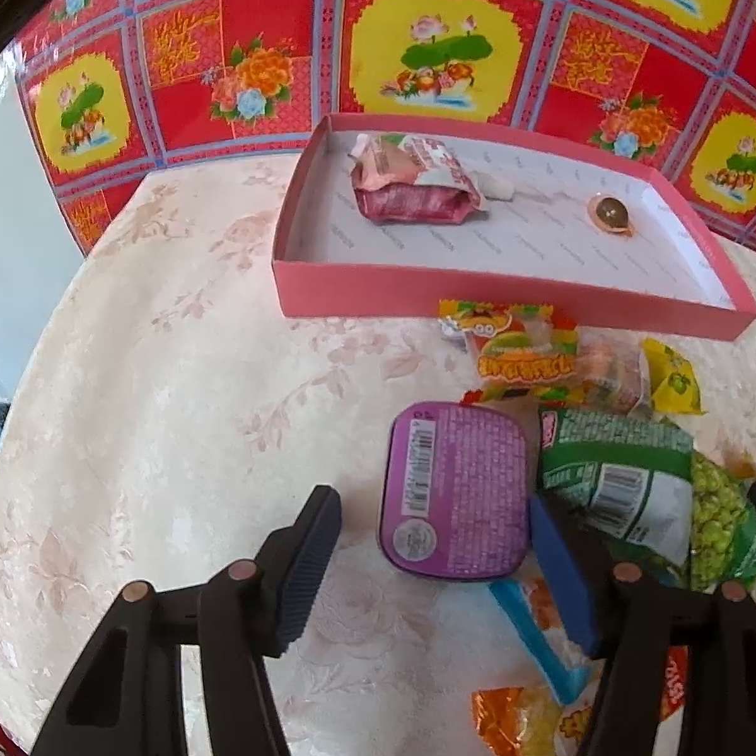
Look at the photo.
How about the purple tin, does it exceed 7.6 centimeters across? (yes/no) no
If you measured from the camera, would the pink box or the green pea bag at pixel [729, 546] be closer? the green pea bag
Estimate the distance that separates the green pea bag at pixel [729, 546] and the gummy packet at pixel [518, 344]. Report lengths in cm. approximately 11.0 centimeters
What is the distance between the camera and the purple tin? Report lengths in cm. approximately 11.1 centimeters
